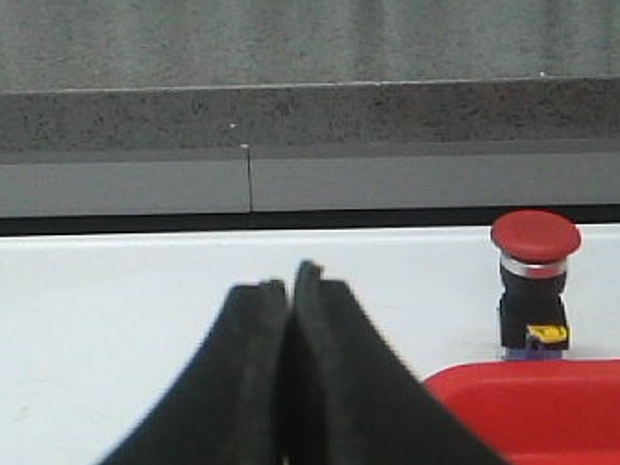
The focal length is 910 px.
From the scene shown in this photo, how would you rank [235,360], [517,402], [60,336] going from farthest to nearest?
[60,336]
[517,402]
[235,360]

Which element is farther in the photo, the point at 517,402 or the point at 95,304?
the point at 95,304

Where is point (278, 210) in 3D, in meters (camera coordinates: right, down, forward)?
(-0.020, -0.014, 0.586)

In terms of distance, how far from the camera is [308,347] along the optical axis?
0.104 m

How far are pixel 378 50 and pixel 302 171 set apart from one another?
0.318 feet

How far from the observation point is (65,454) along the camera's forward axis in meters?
0.404

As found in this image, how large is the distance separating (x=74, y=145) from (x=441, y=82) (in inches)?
8.87

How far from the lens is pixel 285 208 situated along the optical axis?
1.919 feet

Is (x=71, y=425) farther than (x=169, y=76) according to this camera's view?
No

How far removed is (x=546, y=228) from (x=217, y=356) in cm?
33.1

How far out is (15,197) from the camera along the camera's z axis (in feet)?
1.896

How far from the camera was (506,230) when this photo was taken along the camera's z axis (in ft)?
1.346

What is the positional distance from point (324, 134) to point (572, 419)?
0.230m

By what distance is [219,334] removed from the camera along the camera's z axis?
107 mm

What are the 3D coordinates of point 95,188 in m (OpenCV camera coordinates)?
(-0.137, -0.028, 0.575)

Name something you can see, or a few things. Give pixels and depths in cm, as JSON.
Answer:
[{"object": "red button", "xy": [535, 280], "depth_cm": 40.2}]

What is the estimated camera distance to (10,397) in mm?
439

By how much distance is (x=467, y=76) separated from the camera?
53.4cm
